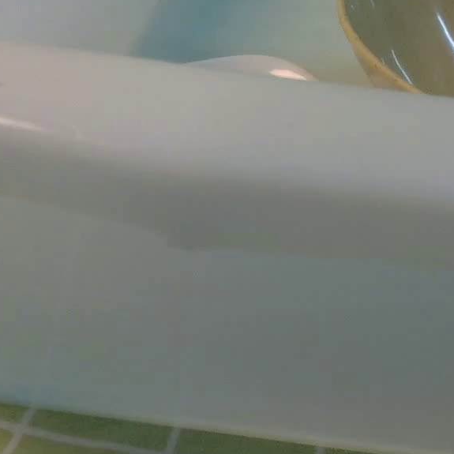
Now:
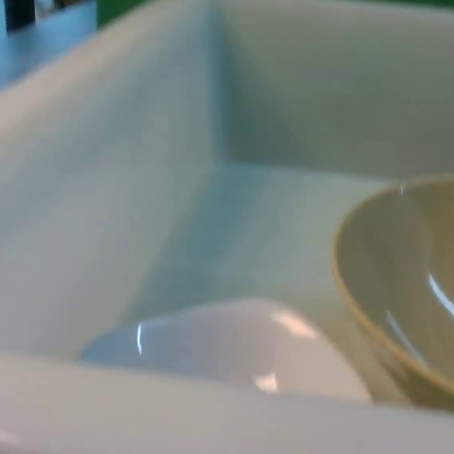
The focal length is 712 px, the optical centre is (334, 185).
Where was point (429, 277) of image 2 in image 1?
[443, 28]
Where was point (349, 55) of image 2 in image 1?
out of view
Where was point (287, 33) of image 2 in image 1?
out of view
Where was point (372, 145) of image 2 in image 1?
out of view
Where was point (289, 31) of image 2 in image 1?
out of view
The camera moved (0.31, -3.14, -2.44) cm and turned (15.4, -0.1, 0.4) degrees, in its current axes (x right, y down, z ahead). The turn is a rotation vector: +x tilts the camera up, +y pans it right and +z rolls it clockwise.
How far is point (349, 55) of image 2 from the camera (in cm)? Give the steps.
Same point in image 1: out of view, so can't triangulate
Depth: about 59.9 cm
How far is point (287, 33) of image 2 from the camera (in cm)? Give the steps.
Same point in image 1: out of view, so can't triangulate
Depth: about 59.8 cm
